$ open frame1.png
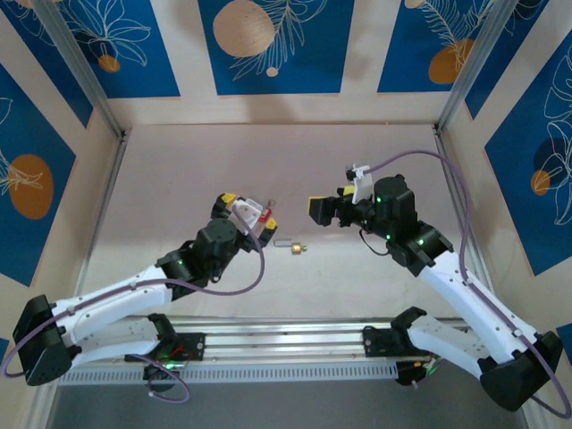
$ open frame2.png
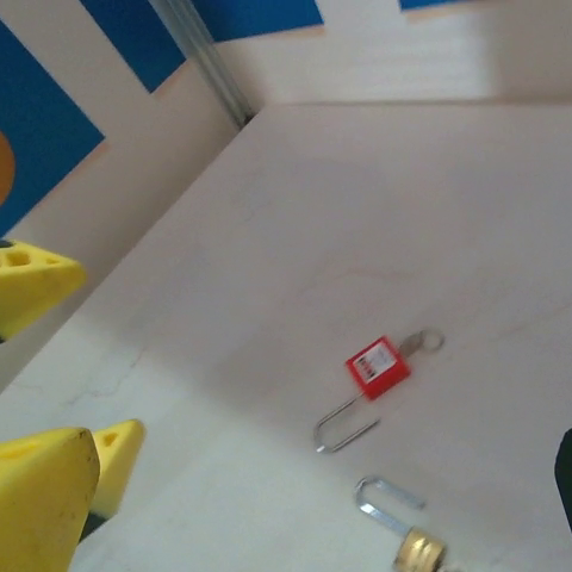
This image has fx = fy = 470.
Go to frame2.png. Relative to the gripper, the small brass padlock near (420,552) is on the right.
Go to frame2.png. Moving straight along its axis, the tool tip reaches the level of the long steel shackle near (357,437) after 22.8 cm.
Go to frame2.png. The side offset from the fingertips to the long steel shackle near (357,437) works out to 2.6 cm to the right.
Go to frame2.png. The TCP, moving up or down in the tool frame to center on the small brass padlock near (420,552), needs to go 23.4 cm down.
